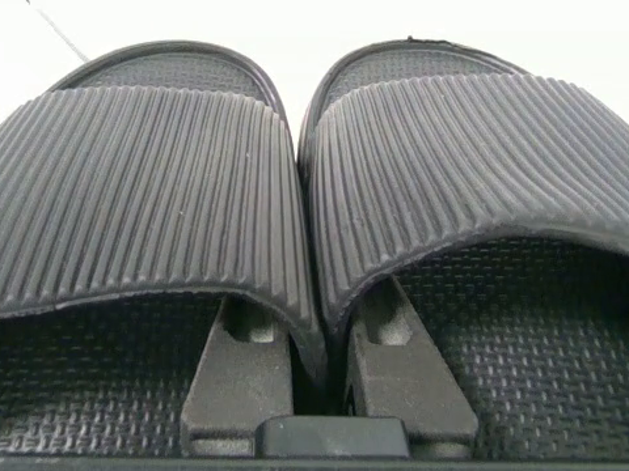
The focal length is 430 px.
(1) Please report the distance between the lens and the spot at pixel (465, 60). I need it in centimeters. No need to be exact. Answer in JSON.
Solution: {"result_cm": 14}
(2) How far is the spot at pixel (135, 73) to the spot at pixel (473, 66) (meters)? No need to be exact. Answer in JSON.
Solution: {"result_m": 0.10}
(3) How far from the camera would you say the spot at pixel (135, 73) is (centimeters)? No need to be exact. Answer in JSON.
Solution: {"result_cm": 13}
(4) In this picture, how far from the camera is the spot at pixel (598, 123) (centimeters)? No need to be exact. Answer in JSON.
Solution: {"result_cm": 9}
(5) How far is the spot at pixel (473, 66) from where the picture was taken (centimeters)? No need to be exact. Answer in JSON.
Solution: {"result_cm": 14}
